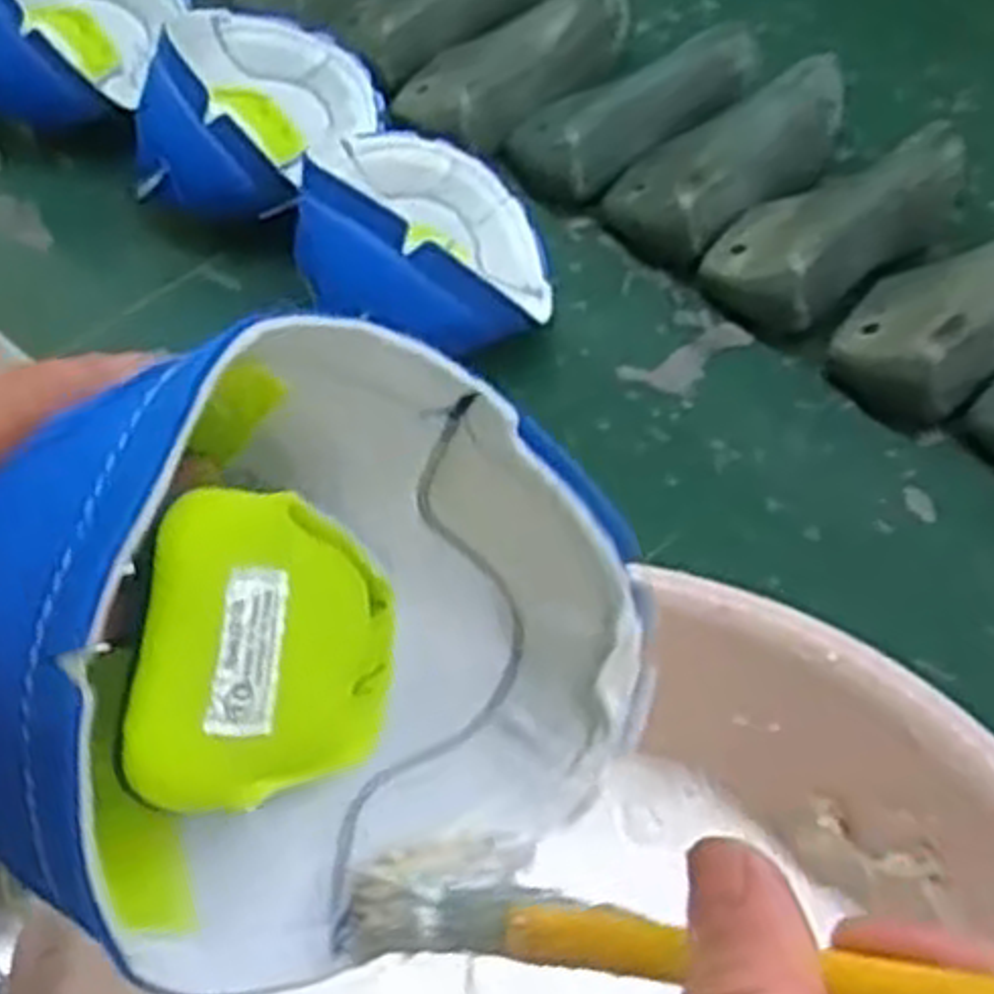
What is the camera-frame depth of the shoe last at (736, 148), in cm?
82.7
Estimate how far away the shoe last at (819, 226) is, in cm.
79.1
